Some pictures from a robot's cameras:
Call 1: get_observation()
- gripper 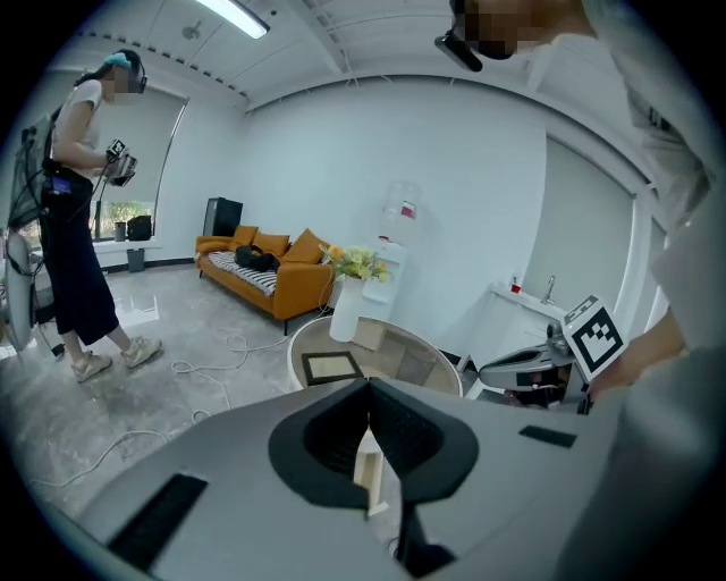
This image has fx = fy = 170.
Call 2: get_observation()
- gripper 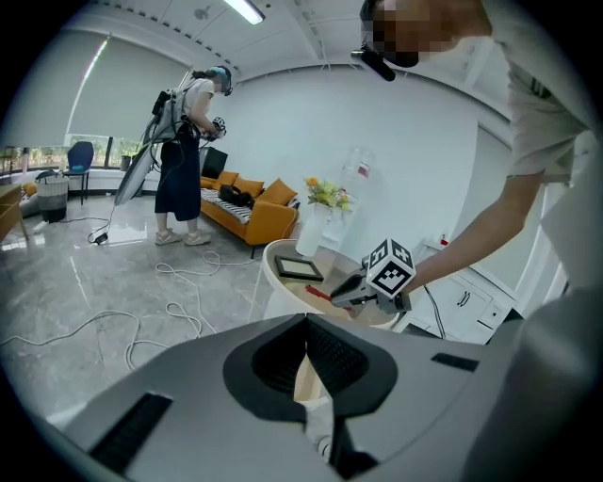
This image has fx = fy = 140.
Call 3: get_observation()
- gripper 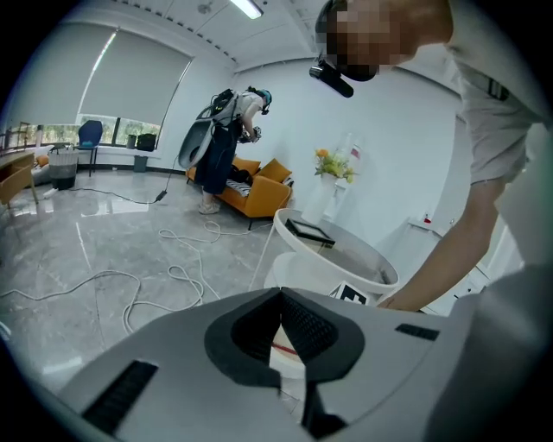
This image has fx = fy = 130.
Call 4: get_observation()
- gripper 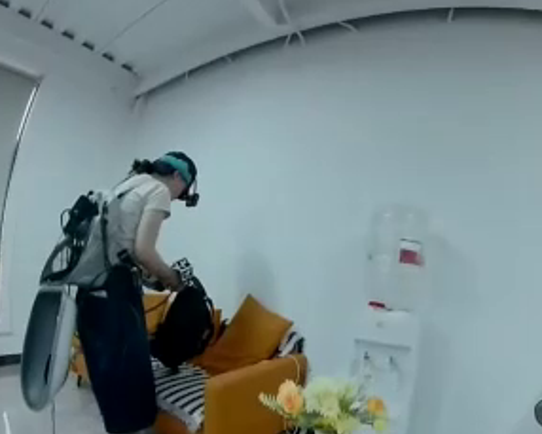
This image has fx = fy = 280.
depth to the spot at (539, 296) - 0.9 meters
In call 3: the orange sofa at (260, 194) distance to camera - 1.2 meters
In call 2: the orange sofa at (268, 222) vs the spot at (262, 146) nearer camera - the orange sofa at (268, 222)
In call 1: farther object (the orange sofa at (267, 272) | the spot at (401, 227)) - the orange sofa at (267, 272)
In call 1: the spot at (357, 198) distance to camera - 1.5 meters
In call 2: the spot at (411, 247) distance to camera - 1.2 meters
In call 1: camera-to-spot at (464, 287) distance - 1.3 meters
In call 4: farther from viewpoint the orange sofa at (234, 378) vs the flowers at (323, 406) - the orange sofa
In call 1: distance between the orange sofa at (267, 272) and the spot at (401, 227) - 1.2 meters
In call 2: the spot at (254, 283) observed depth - 1.0 meters
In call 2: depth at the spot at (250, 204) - 1.5 meters
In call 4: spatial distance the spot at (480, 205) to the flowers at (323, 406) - 1.2 meters
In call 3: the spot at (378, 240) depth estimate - 1.2 meters
